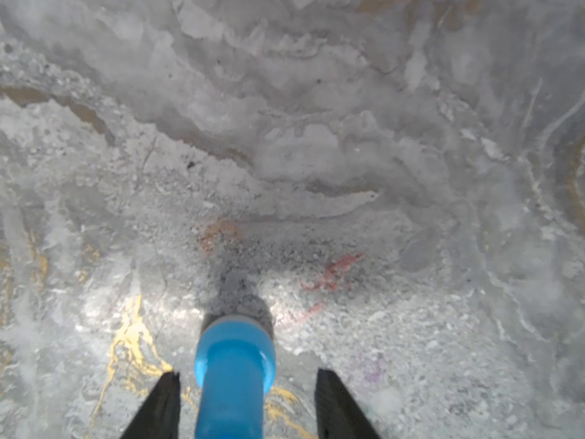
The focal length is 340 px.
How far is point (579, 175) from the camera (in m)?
0.099
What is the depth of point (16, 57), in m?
0.094
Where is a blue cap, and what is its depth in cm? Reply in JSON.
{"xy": [237, 353], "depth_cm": 10.0}
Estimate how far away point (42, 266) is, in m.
0.111
